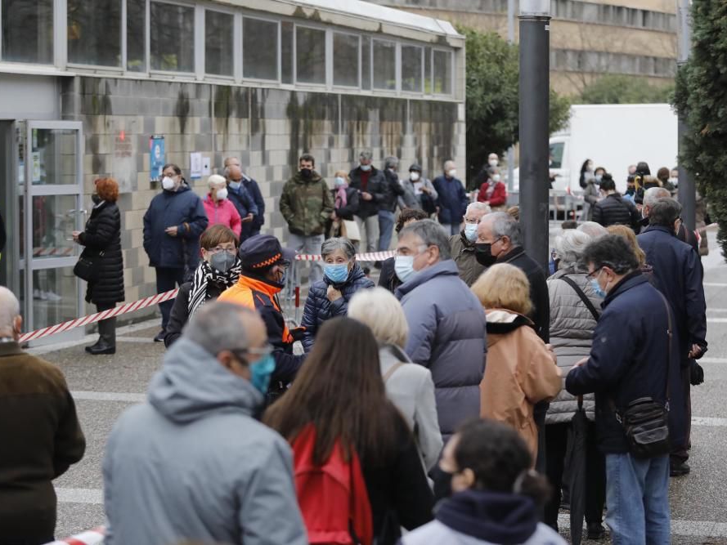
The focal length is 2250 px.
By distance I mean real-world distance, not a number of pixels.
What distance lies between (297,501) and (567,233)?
6.44 meters

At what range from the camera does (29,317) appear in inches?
927

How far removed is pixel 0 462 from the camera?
8332 mm

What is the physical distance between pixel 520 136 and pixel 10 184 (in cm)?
1045

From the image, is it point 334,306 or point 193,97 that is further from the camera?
point 193,97

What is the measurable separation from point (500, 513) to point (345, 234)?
27.2 metres

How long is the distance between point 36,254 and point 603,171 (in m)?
29.0

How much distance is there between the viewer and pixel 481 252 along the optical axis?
42.0 ft

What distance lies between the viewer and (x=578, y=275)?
12331 millimetres

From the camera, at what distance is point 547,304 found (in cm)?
1214

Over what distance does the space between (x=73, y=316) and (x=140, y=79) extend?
11.9 feet

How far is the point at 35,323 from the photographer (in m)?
23.9

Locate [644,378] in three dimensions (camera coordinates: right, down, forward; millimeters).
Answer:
(1321, 499, 10555)

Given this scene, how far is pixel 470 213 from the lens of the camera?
1565 cm

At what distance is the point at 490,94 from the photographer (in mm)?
61462

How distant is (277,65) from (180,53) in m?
5.01

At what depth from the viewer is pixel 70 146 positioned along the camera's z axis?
24631mm

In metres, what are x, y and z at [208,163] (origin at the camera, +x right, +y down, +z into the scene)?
(-2.07, -1.47, 30.14)

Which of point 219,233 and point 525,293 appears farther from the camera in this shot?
point 219,233

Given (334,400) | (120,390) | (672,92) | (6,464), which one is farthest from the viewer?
(120,390)

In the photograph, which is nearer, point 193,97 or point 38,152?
point 38,152

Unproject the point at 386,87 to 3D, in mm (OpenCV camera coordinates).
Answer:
(426, -3450, 41763)

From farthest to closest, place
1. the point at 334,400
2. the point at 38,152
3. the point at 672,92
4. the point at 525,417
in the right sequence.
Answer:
the point at 38,152 > the point at 672,92 > the point at 525,417 > the point at 334,400
